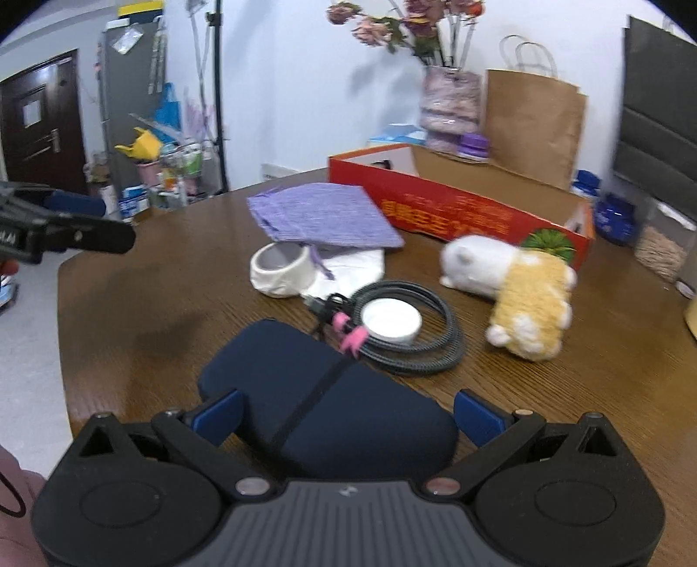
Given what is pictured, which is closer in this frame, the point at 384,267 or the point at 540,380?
the point at 540,380

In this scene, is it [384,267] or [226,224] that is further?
[226,224]

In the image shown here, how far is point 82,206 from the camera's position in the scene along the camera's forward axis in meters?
0.19

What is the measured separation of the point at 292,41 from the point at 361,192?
100.2 cm

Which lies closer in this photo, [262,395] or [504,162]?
[262,395]

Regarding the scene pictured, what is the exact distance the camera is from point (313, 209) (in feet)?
1.01

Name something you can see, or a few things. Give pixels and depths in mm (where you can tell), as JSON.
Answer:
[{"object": "coiled black cable", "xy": [440, 345]}, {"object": "white puck", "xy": [392, 323], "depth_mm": 224}, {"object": "white cup", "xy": [283, 271], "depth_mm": 248}, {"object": "wooden table", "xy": [144, 305], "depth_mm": 255}, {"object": "dark blue pouch", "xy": [314, 393], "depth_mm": 131}, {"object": "purple cloth", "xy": [323, 216], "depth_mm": 310}]

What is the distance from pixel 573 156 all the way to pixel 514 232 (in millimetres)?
375

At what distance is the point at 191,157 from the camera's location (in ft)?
4.68

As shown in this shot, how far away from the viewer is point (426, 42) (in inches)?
18.38

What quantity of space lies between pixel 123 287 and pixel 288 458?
0.920ft

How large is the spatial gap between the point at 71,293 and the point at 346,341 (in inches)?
12.82

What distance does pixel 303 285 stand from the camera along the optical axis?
264 mm

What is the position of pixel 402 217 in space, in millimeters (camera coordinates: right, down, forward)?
(63, -117, 371)

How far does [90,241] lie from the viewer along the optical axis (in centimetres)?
13.6

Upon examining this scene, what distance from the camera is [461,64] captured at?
0.55 meters

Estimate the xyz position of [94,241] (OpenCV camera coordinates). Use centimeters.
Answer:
(-14.5, -4.2, 13.8)

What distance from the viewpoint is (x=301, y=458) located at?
0.11 meters
